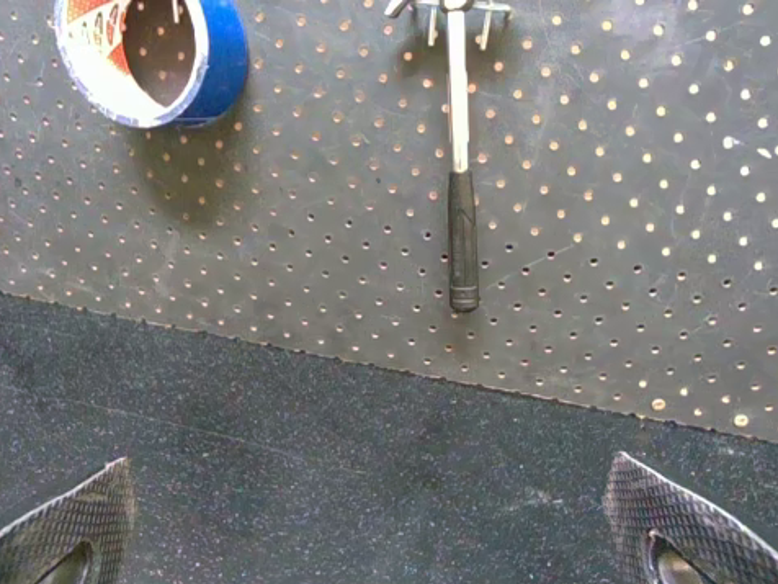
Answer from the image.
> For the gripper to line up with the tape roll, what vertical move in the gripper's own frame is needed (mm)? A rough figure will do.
up by 48 millimetres
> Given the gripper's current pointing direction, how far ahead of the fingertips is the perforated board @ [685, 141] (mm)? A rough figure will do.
221 millimetres
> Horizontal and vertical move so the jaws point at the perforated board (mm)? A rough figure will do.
right by 164 millimetres and up by 13 millimetres
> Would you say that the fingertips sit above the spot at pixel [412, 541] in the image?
yes
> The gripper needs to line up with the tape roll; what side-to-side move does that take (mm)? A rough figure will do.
left by 141 millimetres
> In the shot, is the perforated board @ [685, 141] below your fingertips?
no
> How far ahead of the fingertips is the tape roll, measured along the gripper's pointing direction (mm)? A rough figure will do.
288 millimetres
